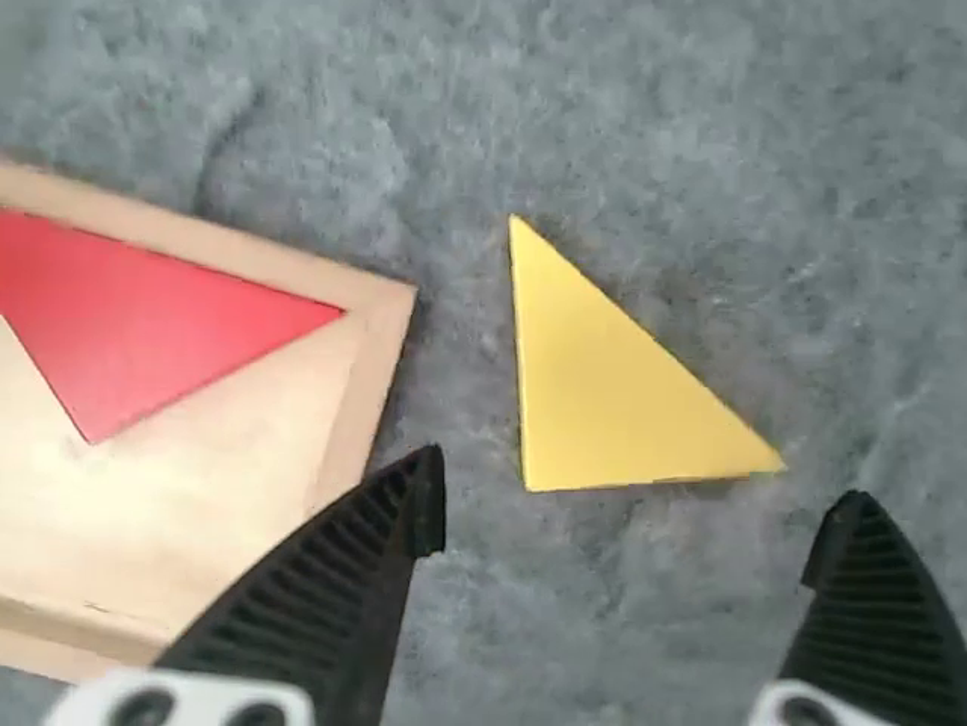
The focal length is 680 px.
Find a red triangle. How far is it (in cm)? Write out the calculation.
Location: (126, 325)
Endpoints: (120, 428), (171, 259)
Size in pixels = sqrt((171 - 120)^2 + (428 - 259)^2) = 177 px
Real size ≈ 4.2 cm
Depth = focal length * real size / size in pixels = 680 * 4.2 / 177 = 16.1 cm
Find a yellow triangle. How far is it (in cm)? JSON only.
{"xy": [615, 415], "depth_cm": 17.3}
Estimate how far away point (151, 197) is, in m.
0.165
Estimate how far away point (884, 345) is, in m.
0.178
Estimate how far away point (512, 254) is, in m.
0.166
